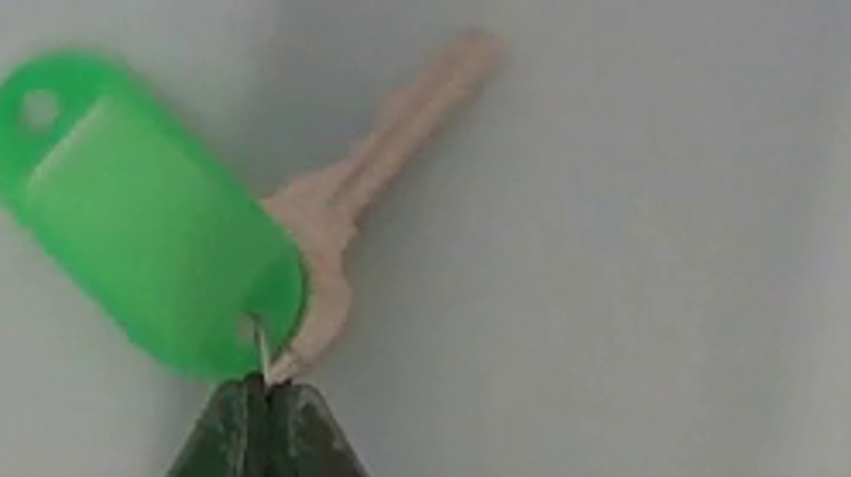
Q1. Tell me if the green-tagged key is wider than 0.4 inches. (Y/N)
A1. Y

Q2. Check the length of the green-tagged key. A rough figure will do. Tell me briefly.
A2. Approximately 2 inches.

